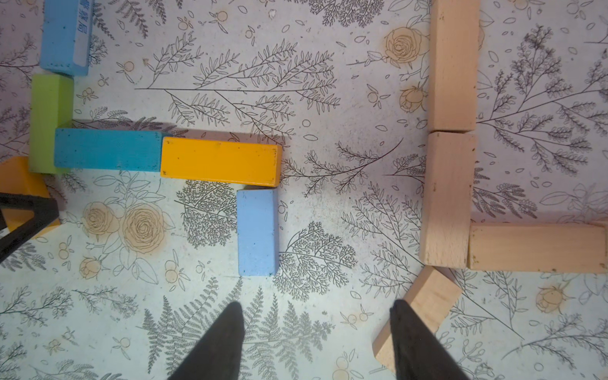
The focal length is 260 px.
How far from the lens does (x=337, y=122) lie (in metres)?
0.20

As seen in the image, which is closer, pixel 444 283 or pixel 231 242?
pixel 444 283

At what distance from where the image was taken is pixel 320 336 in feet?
0.70

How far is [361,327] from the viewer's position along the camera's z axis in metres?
0.21

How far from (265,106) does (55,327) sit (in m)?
0.25

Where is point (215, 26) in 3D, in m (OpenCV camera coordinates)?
(-0.072, -0.126, 0.209)

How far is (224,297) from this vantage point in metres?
0.22

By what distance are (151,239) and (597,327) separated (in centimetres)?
35.2

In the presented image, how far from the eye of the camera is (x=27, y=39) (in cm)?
22.9

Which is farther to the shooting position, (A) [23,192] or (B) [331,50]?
(A) [23,192]

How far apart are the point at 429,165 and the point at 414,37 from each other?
94mm

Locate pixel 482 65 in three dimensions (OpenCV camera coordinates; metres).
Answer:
(0.136, -0.089, 0.186)

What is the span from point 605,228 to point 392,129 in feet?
0.52

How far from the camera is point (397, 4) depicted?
0.19 meters

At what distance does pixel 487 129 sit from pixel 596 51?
3.72 inches

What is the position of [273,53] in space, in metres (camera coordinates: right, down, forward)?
(-0.025, -0.103, 0.205)

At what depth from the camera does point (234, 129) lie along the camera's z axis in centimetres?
21.4

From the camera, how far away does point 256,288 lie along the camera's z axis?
219 mm

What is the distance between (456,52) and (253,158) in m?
0.16

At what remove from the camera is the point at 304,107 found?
0.20m
